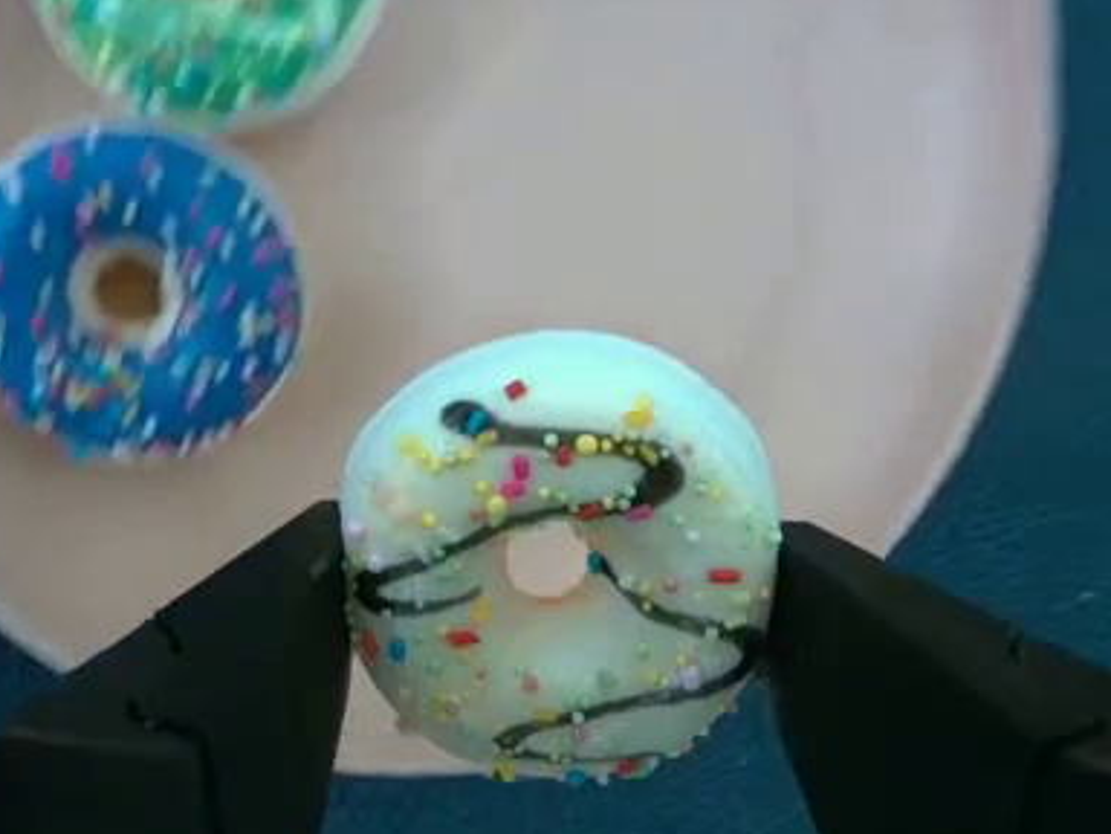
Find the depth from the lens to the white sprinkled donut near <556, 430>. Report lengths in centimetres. 8.4 cm
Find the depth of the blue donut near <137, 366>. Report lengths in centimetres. 13.1 cm
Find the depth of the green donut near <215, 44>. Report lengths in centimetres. 12.3 cm
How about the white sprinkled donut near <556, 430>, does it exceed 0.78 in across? yes
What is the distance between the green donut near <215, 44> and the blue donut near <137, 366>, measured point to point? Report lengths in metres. 0.045 m
